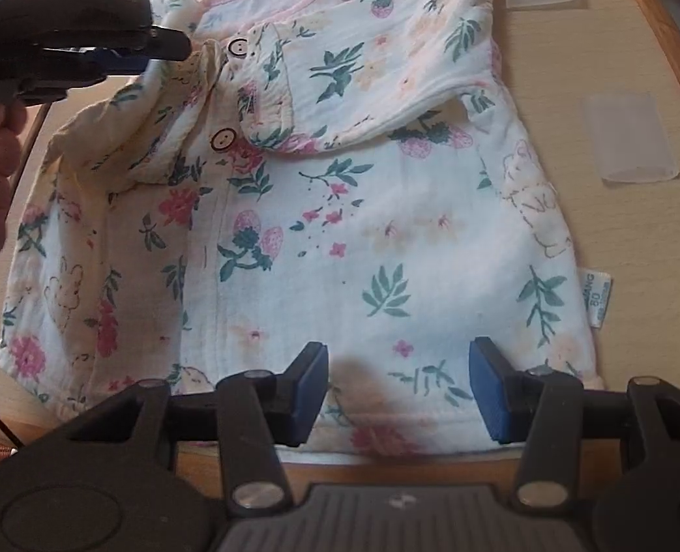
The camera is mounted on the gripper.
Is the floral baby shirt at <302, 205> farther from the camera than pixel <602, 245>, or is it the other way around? floral baby shirt at <302, 205>
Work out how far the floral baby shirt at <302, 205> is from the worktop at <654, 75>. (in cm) 17.9
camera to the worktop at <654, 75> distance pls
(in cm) 18.1
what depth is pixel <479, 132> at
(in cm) 19.1
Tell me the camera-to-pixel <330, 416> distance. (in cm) 17.3
